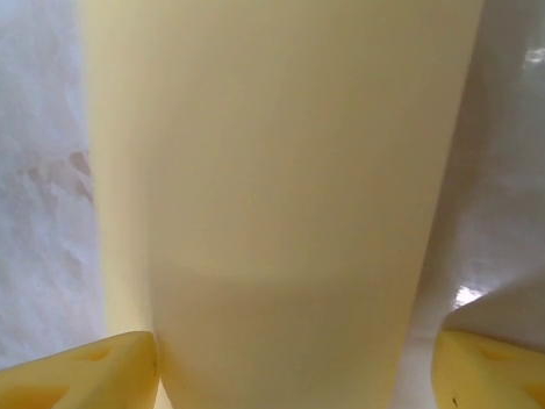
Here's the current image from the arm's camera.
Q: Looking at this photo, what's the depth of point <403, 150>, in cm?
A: ~8 centimeters
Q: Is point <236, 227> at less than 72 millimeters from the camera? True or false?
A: false
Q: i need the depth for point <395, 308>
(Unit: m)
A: ~0.09 meters
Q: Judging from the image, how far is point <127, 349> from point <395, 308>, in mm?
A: ~53 millimeters
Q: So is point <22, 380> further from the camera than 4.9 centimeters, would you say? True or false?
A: true
